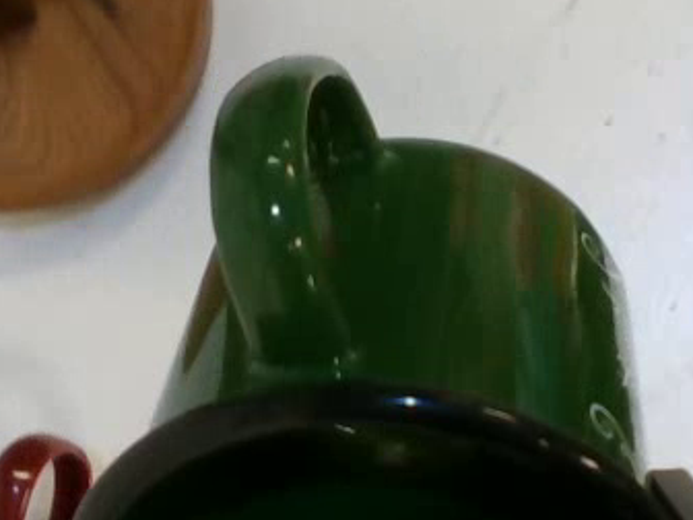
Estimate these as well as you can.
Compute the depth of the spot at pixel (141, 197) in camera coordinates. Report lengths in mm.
about 440 mm
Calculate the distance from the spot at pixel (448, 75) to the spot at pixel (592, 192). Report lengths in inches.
about 2.5 in
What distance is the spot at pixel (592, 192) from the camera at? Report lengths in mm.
about 411 mm
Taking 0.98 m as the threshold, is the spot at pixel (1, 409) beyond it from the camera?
no
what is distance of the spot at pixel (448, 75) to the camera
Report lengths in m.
about 0.425 m
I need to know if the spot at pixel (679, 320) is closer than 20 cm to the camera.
no
